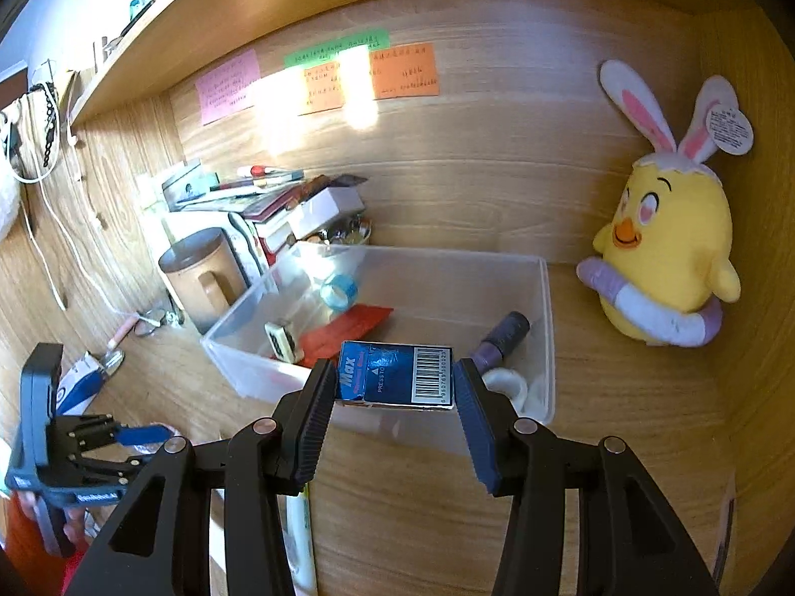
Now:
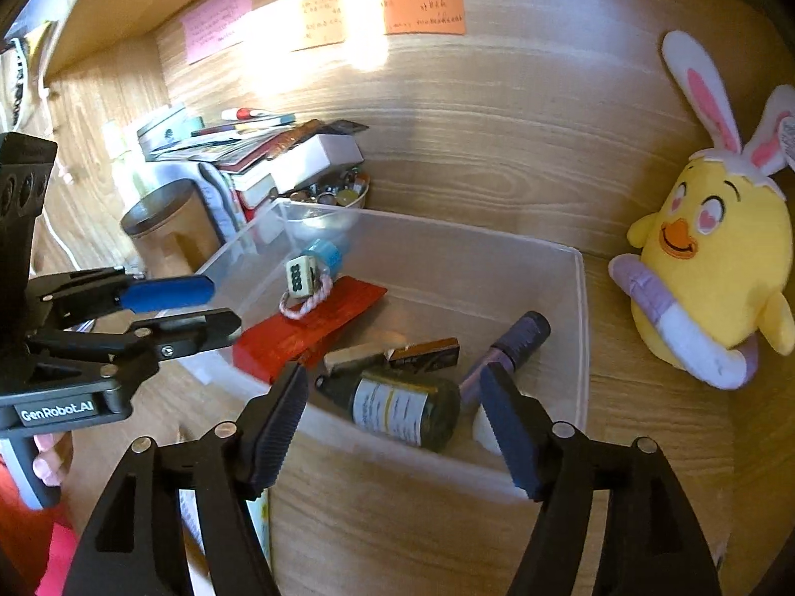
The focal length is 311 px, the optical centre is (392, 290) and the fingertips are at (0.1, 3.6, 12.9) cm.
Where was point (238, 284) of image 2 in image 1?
[267, 315]
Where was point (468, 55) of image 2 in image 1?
[443, 112]
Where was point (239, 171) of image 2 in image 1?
[262, 220]
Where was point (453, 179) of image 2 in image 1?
[440, 217]
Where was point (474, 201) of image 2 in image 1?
[460, 233]
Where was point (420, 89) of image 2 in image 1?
[407, 144]
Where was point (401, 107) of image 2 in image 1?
[392, 160]
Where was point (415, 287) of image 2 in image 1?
[416, 306]
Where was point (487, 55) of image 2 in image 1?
[458, 110]
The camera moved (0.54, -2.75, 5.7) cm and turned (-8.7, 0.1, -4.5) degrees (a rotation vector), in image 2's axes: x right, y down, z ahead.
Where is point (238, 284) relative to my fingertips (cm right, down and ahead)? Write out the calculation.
In image 1: (267, 315)
Lens distortion: too large to triangulate
Depth ≈ 23.9 cm
Right of the camera ≈ -13.0 cm
Down from the camera ≈ -0.5 cm
From the fingertips = (right, down, depth) - fingertips = (-13.0, -0.5, 23.9) - (0.1, 3.6, 12.9) = (-13.1, -4.1, 11.0) cm
Would closing now pinch that exact spot? no
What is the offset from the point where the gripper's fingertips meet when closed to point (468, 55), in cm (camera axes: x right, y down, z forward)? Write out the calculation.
In image 1: (443, 112)
Lens distortion: too large to triangulate
Depth ≈ 21.2 cm
Right of the camera ≈ 6.8 cm
Down from the camera ≈ -20.9 cm
From the fingertips = (right, down, depth) - fingertips = (6.8, -20.9, 21.2) - (0.1, 3.6, 12.9) = (6.7, -24.5, 8.3) cm
Would closing now pinch that exact spot? no
